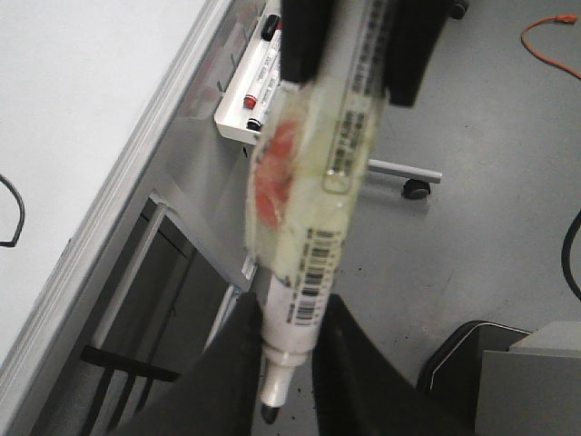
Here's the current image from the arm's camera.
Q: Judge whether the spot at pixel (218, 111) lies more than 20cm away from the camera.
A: Yes.
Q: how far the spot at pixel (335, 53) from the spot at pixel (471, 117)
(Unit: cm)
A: 129.8
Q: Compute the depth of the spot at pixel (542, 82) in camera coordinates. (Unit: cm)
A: 129.7
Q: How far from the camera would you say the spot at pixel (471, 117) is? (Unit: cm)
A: 126.4
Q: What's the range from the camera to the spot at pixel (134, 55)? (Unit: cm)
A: 31.5
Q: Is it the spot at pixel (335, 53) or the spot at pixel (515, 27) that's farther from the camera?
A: spot at pixel (515, 27)
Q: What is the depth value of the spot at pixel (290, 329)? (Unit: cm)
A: 10.0
